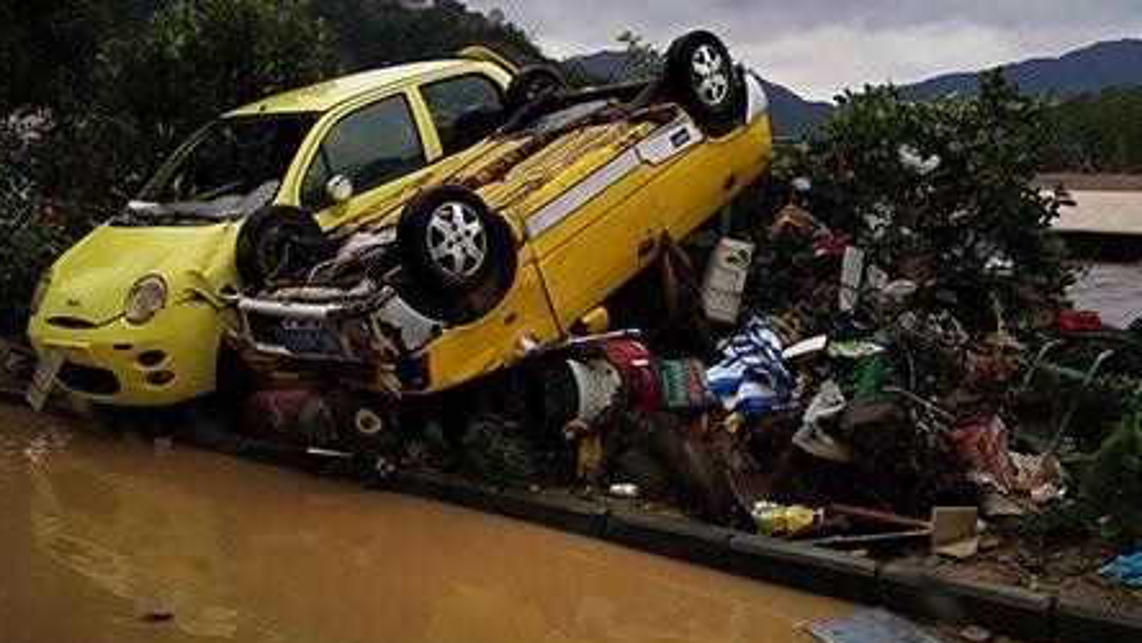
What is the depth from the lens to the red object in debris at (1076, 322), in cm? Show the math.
Opposite edges: (1053, 325), (1102, 320)
True size across the line of sight ≈ 29.5 cm
Size in pixels = √((1102 - 1053)² + (325 - 320)²) = 49 px
Focal length ≈ 1140 px
Depth = focal length × true size / size in pixels = 1140 × 29.5 / 49 = 686.3 cm
